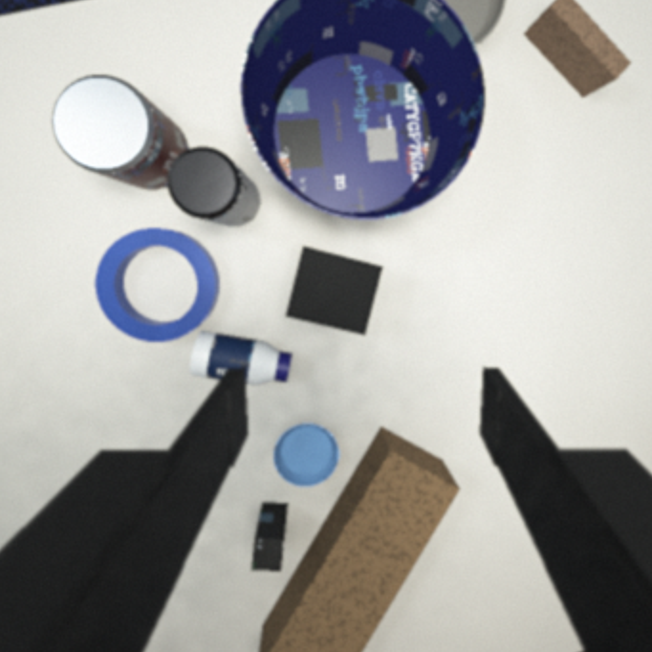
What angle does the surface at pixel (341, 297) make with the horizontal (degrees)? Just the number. 0
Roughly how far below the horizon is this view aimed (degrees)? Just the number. 80
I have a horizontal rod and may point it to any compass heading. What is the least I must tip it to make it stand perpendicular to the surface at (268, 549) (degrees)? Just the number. 88
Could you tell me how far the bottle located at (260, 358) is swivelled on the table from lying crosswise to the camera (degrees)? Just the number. 10
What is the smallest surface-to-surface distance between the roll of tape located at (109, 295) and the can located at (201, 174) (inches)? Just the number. 1.1
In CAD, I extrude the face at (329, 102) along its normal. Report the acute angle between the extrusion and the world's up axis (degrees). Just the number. 0
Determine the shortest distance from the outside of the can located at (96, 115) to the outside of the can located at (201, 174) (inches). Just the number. 1.1
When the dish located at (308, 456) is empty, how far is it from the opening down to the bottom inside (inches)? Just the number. 0.4
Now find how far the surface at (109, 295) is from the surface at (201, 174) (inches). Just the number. 7.3
